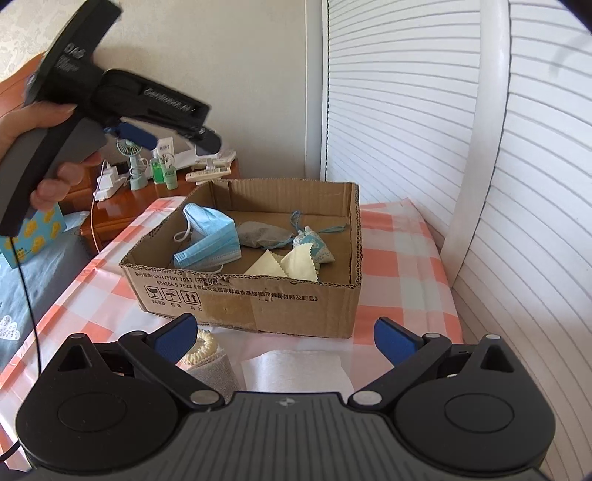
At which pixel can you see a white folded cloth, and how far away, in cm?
[296,370], 24.0 cm

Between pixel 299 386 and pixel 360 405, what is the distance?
0.193m

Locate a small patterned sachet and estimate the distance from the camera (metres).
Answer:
[314,244], 0.345 metres

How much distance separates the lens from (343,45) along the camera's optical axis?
651mm

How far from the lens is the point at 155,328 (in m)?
0.294

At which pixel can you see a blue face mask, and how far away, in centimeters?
(211, 237), 31.8 centimeters

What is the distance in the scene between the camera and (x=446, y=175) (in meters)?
0.400

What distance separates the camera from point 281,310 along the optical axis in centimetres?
25.5

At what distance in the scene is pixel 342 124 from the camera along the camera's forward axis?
32.09 inches

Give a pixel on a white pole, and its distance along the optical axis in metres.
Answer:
(477, 148), 0.277 metres

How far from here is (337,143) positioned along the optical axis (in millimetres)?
879

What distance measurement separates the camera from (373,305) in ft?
1.012

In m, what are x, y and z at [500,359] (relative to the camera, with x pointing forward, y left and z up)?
(0.065, -0.070, -0.035)

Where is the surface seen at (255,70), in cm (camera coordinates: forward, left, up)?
(83.6, 11.3, 66.8)

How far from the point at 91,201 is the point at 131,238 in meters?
0.496

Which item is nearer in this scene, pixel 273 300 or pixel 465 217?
pixel 273 300

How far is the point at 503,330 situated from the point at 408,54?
0.512 metres

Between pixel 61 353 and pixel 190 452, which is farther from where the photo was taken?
pixel 61 353

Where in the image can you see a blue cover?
(37, 274)

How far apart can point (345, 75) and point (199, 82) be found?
51.5 centimetres

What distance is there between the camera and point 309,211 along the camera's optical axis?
0.464m

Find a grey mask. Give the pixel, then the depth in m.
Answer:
[261,235], 0.376 m

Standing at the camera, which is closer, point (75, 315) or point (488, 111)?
point (488, 111)
